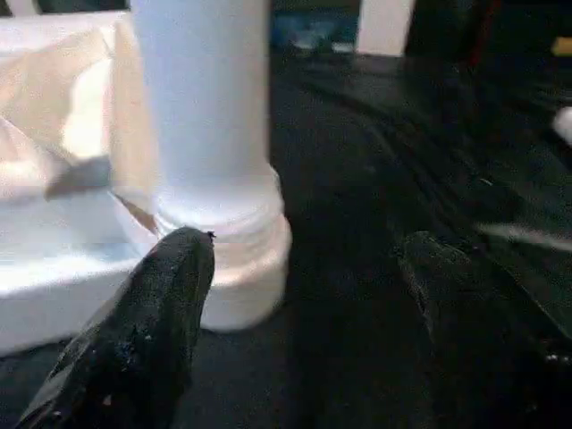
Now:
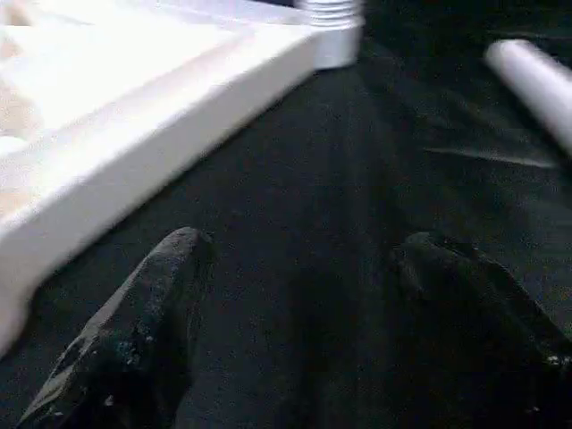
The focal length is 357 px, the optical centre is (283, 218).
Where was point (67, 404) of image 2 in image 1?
on the gripper
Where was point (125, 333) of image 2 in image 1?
on the gripper
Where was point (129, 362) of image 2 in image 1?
on the gripper
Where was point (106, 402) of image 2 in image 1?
on the gripper
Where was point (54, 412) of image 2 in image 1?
on the gripper
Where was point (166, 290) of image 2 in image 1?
on the gripper
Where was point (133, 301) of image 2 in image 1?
on the gripper
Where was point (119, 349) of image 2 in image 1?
on the gripper
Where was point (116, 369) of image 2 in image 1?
on the gripper
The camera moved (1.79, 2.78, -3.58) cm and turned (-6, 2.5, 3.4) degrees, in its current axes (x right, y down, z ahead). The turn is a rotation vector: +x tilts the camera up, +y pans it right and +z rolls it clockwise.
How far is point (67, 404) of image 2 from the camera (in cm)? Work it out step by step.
In image 1: it moves with the camera, so can't triangulate
Estimated depth: about 4.7 cm
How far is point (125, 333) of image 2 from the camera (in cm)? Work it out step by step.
In image 1: it moves with the camera, so can't triangulate
Estimated depth: about 5.5 cm
